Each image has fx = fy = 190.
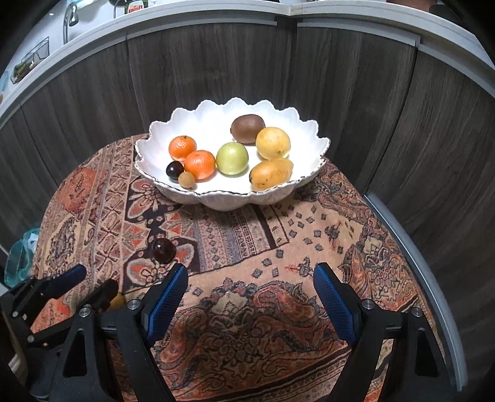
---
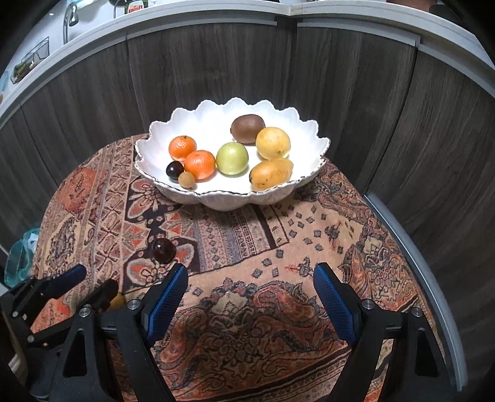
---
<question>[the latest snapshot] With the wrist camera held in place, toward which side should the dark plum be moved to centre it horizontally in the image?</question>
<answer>right</answer>
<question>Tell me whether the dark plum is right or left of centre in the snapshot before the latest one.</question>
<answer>left</answer>
